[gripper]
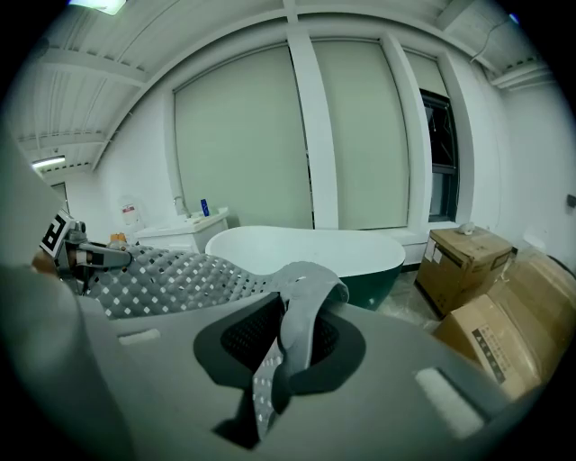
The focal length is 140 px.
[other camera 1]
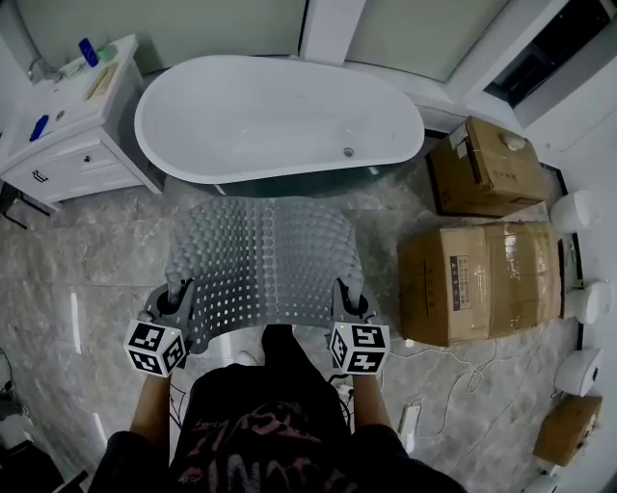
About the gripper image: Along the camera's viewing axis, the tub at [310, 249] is 108.5cm out.
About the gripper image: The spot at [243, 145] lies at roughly 111.7cm from the camera.
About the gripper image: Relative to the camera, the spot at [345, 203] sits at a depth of 112.5cm.
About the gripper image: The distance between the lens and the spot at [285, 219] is 129.8cm.
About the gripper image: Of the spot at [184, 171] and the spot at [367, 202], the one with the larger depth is the spot at [184, 171].
